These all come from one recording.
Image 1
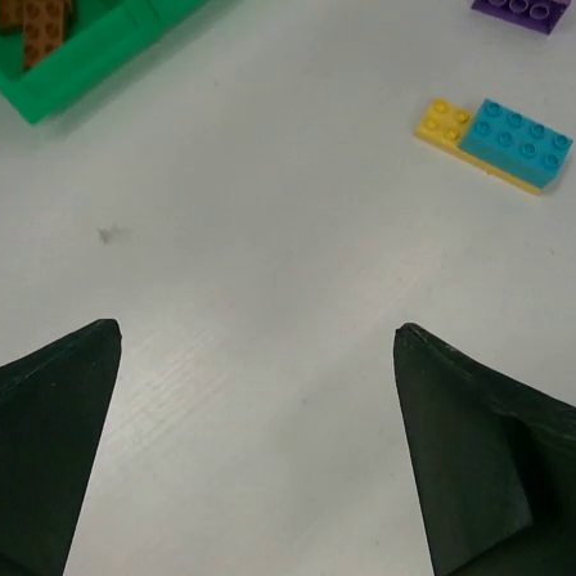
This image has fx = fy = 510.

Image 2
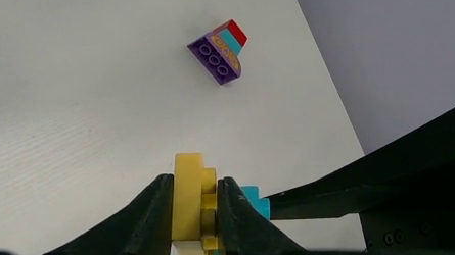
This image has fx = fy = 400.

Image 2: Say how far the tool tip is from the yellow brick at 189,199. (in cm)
1.3
